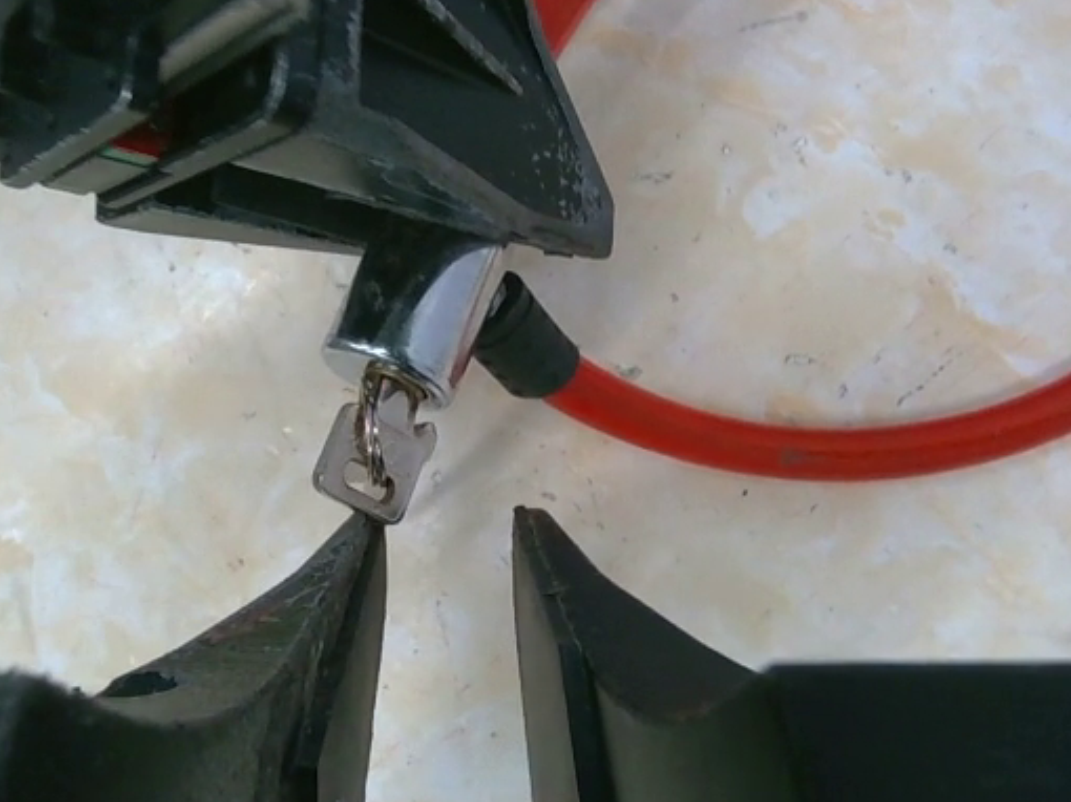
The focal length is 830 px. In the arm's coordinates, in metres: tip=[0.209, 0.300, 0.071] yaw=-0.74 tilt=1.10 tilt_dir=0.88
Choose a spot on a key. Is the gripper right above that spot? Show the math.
Key: at (374, 469)
Going straight down, the gripper lands at: (476, 545)
Error right in the image ≈ -0.012 m
Error up in the image ≈ 0.007 m
Image right, in the arm's axes = (cos(yaw), sin(yaw)) = (cos(-0.74), sin(-0.74)) = (0.738, -0.674)
Image up, in the arm's axes = (-sin(yaw), cos(yaw)) = (0.674, 0.738)
Move = error right * image right + error up * image up = -0.012 * (0.738, -0.674) + 0.007 * (0.674, 0.738) = (-0.004, 0.013) m
Goal = tip + move = (0.209, 0.300) + (-0.004, 0.013) = (0.205, 0.313) m
Distance to move = sqrt((-0.004)^2 + 0.013^2) = 0.014 m
Lined up (within 0.02 m)? 0.014 < 0.02, so yes
